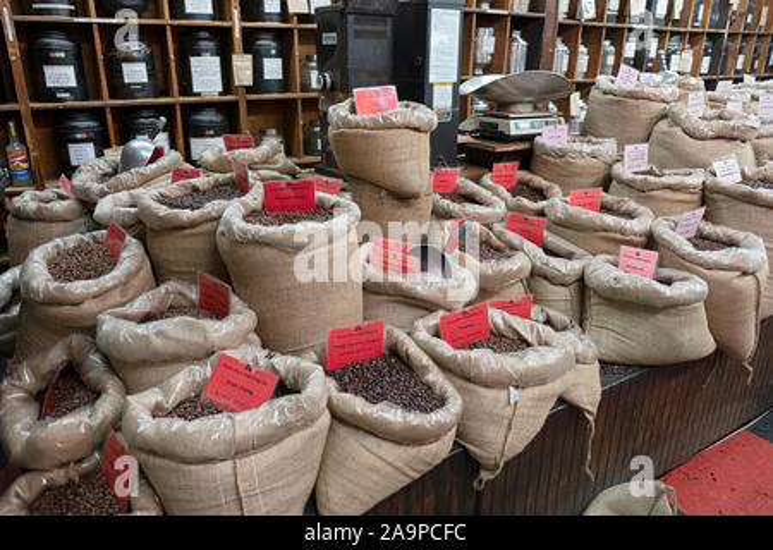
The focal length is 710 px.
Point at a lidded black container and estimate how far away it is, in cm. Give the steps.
Location: (57, 67)
Opposite edges: (47, 31), (66, 100)
Apparent span = sqrt((66 - 47)**2 + (100 - 31)**2) = 72 px
True span ~ 35.1 cm
Distance from the camera = focal length * true span / apparent span = 710 * 35.1 / 72 = 346.1 cm
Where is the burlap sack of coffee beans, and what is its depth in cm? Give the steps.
Location: (232, 442)
Opposite edges: (133, 454), (327, 430)
Apparent span = sqrt((327 - 133)**2 + (454 - 430)**2) = 195 px
True span ~ 40.0 cm
Distance from the camera = focal length * true span / apparent span = 710 * 40.0 / 195 = 145.6 cm
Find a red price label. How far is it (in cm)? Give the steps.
Location: (237, 385)
Opposite edges: (206, 384), (275, 387)
Apparent span = sqrt((275 - 206)**2 + (387 - 384)**2) = 69 px
True span ~ 15.1 cm
Distance from the camera = focal length * true span / apparent span = 710 * 15.1 / 69 = 155.4 cm
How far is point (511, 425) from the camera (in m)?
1.772
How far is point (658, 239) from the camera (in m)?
2.371
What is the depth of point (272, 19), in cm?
406.7
